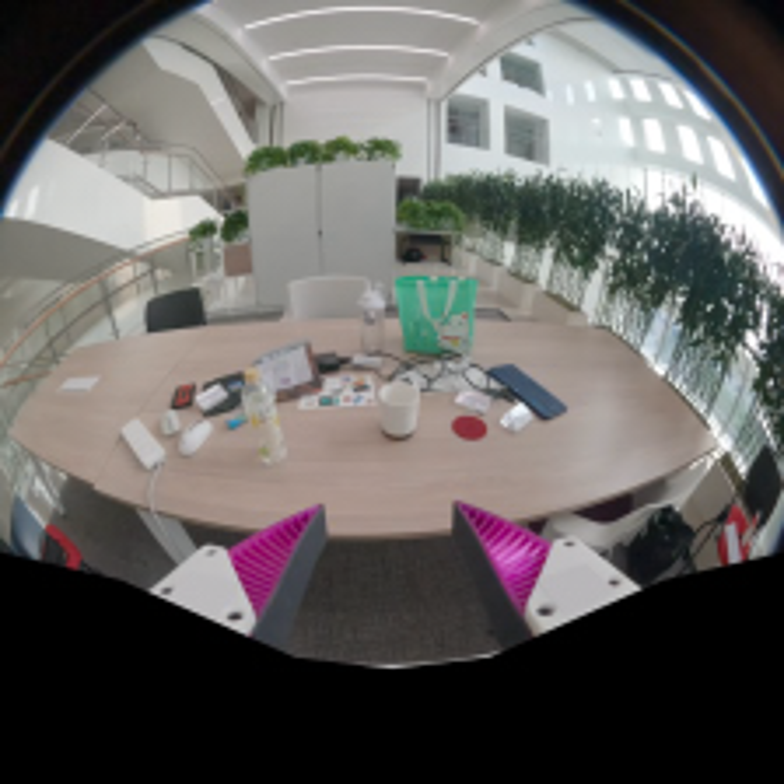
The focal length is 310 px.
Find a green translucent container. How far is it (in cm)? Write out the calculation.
Position in the image: (435, 316)
Edges: (400, 315), (470, 315)
Apparent span = 470 - 400 = 70 px
Real span ~ 23.3 cm
Distance = focal length * real span / apparent span = 310 * 23.3 / 70 = 103.2 cm
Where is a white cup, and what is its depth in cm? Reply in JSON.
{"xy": [397, 421], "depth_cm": 68.2}
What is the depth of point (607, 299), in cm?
239.6
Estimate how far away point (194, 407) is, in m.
0.782
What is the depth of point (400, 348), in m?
1.098
